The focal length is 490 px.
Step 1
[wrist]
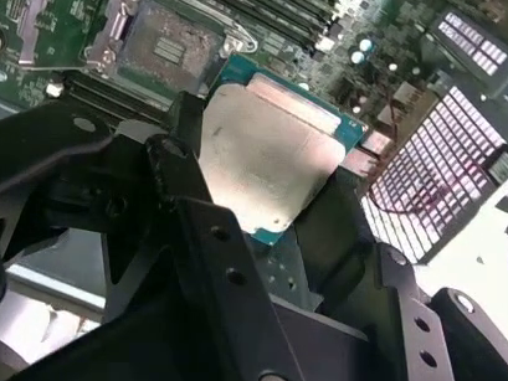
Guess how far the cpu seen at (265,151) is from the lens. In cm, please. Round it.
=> 15
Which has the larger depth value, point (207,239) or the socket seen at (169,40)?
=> socket seen at (169,40)
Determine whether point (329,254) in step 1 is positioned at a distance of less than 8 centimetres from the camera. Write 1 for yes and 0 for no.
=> 0
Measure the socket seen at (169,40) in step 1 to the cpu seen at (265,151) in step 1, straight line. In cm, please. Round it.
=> 21
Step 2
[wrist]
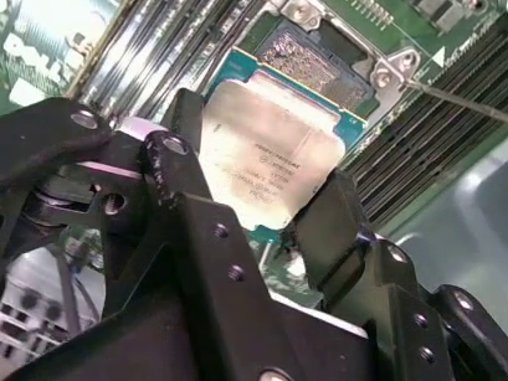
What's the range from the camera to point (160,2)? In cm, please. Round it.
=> 19
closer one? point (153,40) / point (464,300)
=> point (464,300)
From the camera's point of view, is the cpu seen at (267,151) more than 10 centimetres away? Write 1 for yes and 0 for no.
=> 1
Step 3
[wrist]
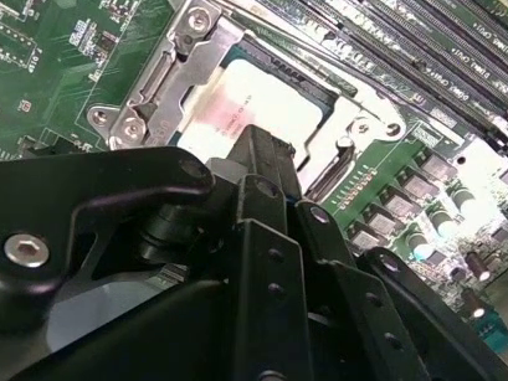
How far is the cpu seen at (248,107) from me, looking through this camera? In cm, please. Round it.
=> 17
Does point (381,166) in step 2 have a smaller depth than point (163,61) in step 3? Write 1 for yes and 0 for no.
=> 0
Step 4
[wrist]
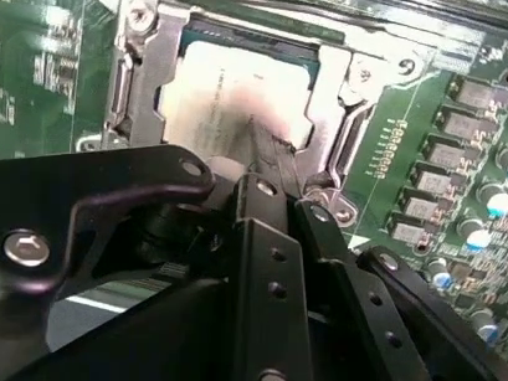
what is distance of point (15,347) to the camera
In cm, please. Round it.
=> 7
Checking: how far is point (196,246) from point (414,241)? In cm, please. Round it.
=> 9
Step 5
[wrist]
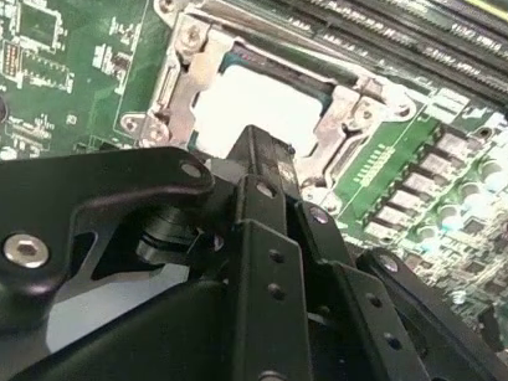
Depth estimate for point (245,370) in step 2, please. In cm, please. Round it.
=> 6
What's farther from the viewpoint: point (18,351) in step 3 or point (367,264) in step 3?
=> point (367,264) in step 3
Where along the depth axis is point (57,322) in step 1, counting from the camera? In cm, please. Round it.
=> 45
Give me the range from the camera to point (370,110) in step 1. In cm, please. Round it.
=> 35
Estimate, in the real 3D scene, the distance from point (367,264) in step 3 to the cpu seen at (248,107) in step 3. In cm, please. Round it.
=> 8
